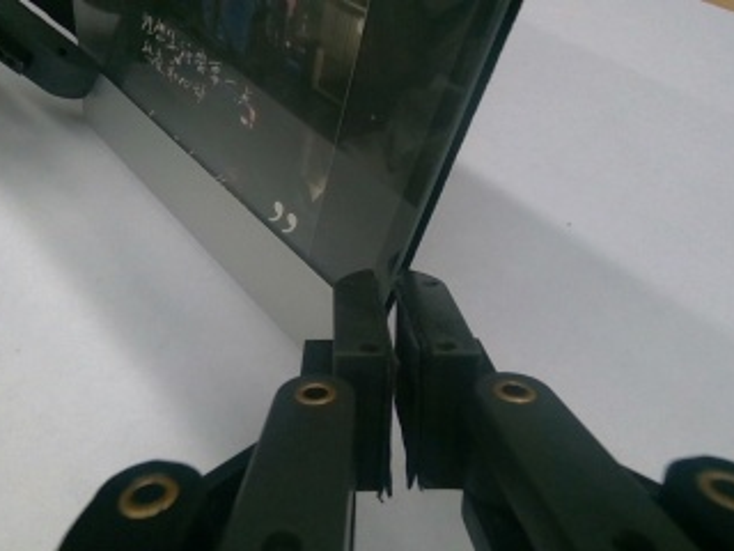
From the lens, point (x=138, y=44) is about 14.7 cm away.
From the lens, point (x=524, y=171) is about 20.4 cm away.
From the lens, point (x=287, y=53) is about 8.8 cm away.
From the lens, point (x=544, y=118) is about 23.0 cm away.
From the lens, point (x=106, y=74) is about 16.9 cm away.
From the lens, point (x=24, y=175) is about 17.4 cm away.
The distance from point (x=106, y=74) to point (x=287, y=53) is 11.7 cm.
